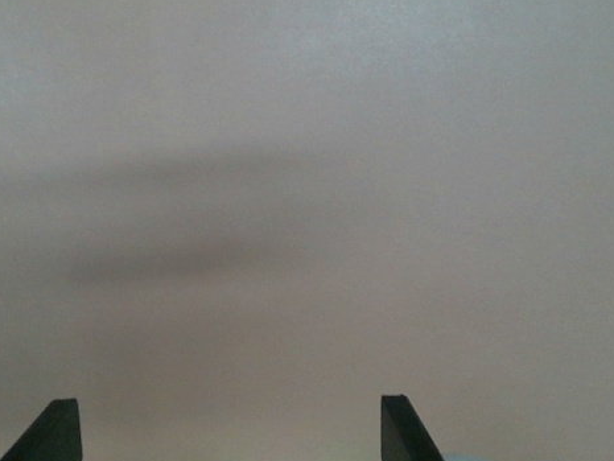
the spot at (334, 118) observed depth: 0.558 metres
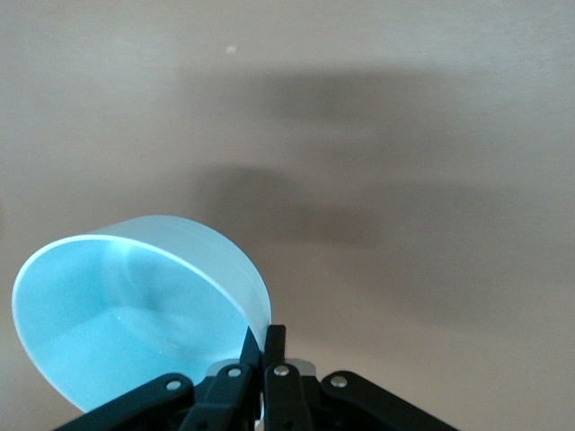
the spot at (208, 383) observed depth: 0.117 metres
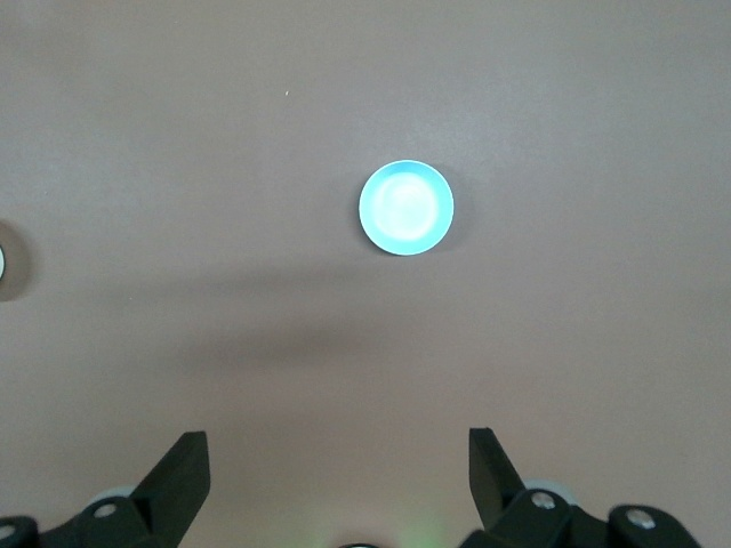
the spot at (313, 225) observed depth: 0.610 metres
